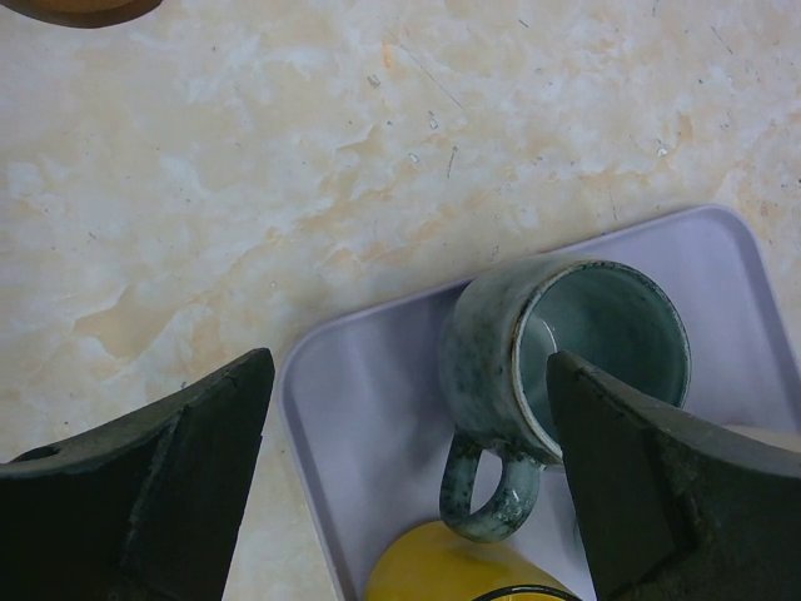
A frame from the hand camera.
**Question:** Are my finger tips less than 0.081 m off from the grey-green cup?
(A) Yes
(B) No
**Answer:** (A) Yes

